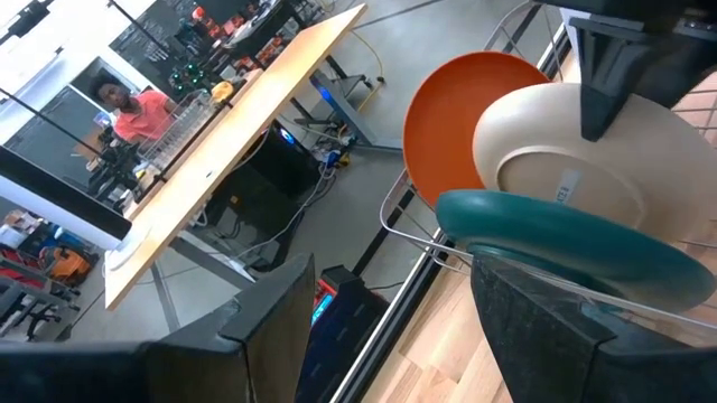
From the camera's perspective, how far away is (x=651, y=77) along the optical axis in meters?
0.248

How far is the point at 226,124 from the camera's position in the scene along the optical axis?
1.997 meters

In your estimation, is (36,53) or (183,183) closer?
(183,183)

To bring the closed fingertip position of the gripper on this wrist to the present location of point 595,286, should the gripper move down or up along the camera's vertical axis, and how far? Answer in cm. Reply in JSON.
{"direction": "down", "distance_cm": 3.4}

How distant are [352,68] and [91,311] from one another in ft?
12.508

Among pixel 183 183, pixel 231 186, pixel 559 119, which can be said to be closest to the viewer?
pixel 559 119

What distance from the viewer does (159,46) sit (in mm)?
2566

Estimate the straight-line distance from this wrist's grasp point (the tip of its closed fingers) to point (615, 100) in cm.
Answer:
20.6

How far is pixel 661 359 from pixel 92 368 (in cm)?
6.7

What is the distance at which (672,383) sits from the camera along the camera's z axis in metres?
0.046

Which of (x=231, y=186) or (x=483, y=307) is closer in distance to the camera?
(x=483, y=307)

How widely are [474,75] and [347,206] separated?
1.852m

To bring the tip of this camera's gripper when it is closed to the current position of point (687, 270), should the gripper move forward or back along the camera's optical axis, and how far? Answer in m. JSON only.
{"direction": "forward", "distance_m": 0.097}

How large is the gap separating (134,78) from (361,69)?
5.736 feet

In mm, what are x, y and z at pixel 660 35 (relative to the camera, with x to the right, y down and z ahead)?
(159, -90, 191)

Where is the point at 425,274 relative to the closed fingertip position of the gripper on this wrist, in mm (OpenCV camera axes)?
(74, 73, 370)

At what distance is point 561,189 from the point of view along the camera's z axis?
11.05 inches

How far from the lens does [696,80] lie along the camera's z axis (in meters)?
0.231

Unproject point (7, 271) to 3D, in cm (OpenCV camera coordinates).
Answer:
(-413.4, 77.8, 419.7)

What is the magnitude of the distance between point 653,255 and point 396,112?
2.469 m

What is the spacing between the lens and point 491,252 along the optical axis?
26.3 centimetres

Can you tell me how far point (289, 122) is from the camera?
3.228 meters

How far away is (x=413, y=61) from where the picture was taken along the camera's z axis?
288.6cm

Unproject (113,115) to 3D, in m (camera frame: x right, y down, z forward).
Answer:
(-1.692, -0.608, 2.453)

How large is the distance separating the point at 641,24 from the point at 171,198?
6.261 ft

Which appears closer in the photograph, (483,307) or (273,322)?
(273,322)

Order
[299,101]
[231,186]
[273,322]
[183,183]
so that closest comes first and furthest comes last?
1. [273,322]
2. [183,183]
3. [231,186]
4. [299,101]
